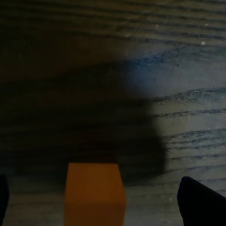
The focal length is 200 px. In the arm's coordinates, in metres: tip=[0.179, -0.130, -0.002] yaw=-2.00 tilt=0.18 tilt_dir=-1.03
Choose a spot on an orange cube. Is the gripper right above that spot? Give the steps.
Orange cube: at (94, 192)
Where the gripper would land: (90, 188)
Offset right in the image ≈ 0.000 m
Offset up in the image ≈ 0.004 m
Image right, in the arm's axes = (cos(yaw), sin(yaw)) = (cos(-2.00), sin(-2.00)) = (-0.416, -0.909)
Image up, in the arm's axes = (-sin(yaw), cos(yaw)) = (0.909, -0.416)
Move = offset right × image right + offset up × image up = 0.000 × (-0.416, -0.909) + 0.004 × (0.909, -0.416) = (0.004, -0.002) m
Goal = tip + move = (0.179, -0.130) + (0.004, -0.002) = (0.183, -0.132) m
Distance to move = √(0.004² + (-0.002)²) = 0.004 m
Lined up (within 0.02 m)? 0.004 < 0.02, so yes
